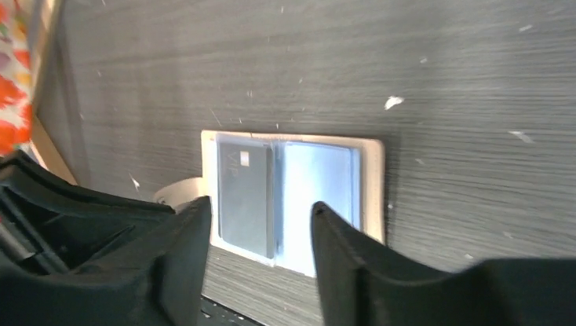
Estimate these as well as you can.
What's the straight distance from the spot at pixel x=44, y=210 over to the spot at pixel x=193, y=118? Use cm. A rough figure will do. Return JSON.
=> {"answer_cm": 13}
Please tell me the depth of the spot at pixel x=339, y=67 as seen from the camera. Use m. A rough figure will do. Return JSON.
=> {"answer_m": 0.21}
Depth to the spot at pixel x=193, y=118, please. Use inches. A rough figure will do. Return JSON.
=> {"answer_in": 11}
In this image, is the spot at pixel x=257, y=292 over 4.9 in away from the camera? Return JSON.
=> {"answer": true}
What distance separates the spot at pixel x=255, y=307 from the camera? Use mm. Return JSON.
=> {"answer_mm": 293}
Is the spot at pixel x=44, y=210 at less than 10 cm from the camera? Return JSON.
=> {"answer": false}
